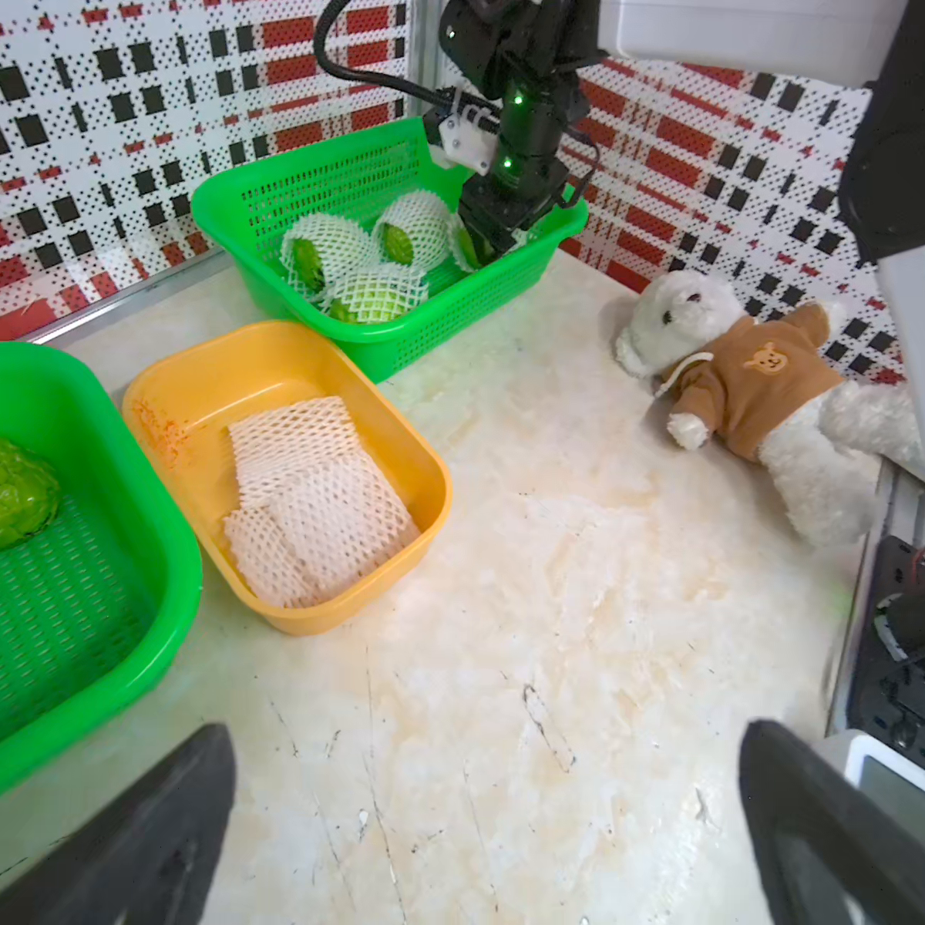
How big is the sideways gap from the hand to the yellow bin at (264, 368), and which way?
Answer:
Maybe 19.9 cm to the left.
How far forward, along the gripper's axis, is the yellow bin from the tips of the jaws?
Answer:
The yellow bin is 39.0 cm ahead.
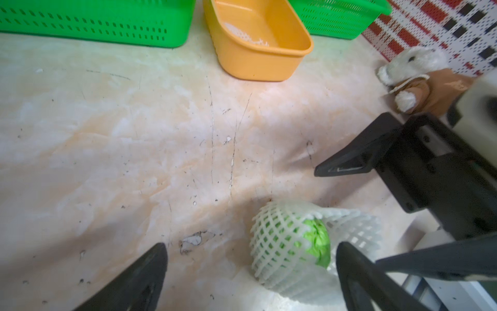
How big is the sideways gap from the hand to the yellow tub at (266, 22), and which way?
Answer:
Maybe 3.5 cm to the right.
How far forward, along the gripper's axis, is the yellow tub from the tips of the jaws?
Answer:
The yellow tub is 41.6 cm ahead.
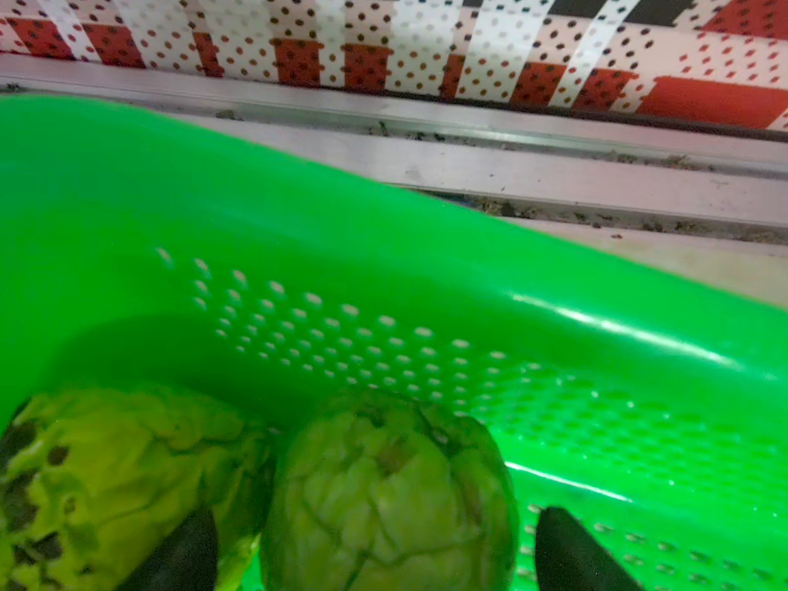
How big is the sideways gap from the hand to the bumpy green custard apple at (391, 530), and which way?
Answer:
Maybe 0.3 cm to the right.
